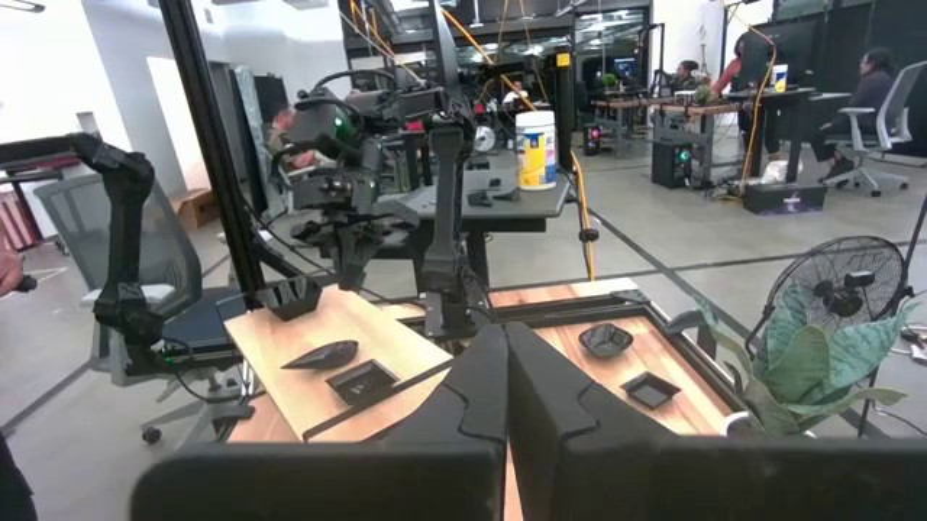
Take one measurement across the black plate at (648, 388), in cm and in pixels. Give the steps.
Physical span ~ 5.7 cm
Opposite edges: (632, 379), (668, 400)
Span in pixels = sqrt((668 - 632)**2 + (400 - 379)**2) = 42 px
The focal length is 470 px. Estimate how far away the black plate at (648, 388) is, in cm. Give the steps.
Depth = focal length * physical span / span in pixels = 470 * 5.7 / 42 = 63.8 cm
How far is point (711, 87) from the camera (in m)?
4.773
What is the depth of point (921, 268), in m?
2.593
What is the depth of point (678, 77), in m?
5.420
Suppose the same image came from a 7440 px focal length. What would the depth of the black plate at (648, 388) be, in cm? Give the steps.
Depth = focal length * physical span / span in pixels = 7440 * 5.7 / 42 = 1009.7 cm
